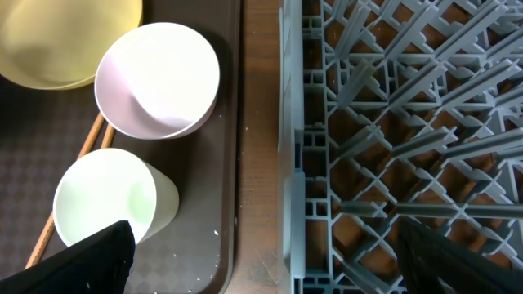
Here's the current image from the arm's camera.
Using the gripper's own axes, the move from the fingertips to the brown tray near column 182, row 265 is 7.5cm to the left, 14.0cm down and 11.2cm forward.
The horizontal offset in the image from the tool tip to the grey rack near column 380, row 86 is 12.5cm to the right.
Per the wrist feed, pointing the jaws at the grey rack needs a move up.
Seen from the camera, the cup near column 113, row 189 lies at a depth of 22.6cm.
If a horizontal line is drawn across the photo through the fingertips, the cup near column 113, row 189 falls above it.
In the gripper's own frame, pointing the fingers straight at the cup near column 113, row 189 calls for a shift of 12.6cm to the left and 5.6cm down.
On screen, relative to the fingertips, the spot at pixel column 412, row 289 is lower.
